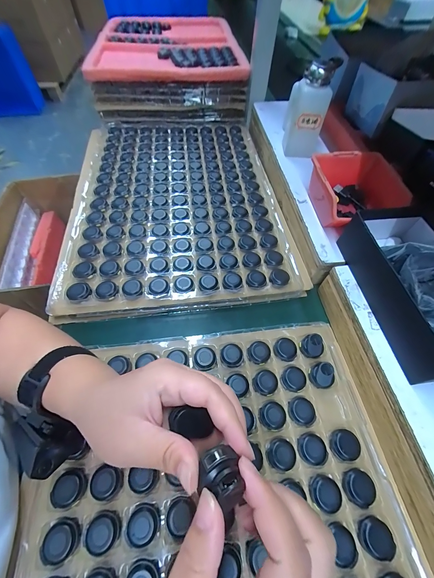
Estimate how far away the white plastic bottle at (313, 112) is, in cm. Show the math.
Edges: (322, 59), (291, 157)
Actual size ≈ 18.4 cm
Apparent size = √((322 − 291)² + (157 − 59)²) = 103 px
Focal length ≈ 230 px
Depth = focal length × actual size ÷ apparent size = 230 × 18.4 ÷ 103 = 41.1 cm
